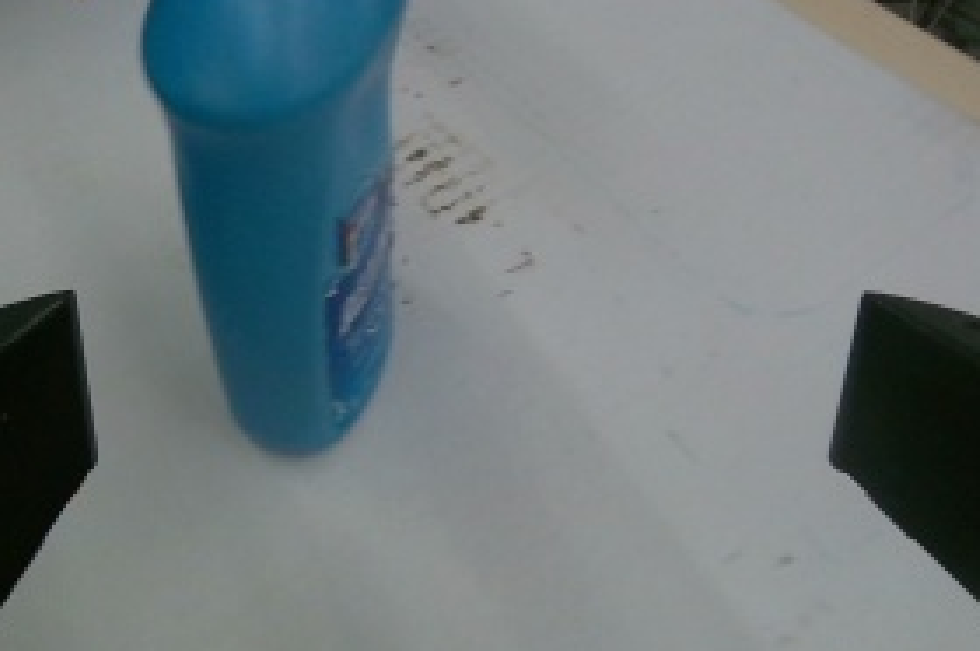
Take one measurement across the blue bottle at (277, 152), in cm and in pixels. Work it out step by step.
Actual size ≈ 5.2 cm
Edge pixels: (175, 148), (389, 157)
Apparent size = √((389 - 175)² + (157 - 148)²) = 214 px
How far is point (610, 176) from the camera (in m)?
0.36
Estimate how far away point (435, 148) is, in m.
0.37
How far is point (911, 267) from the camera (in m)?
0.33
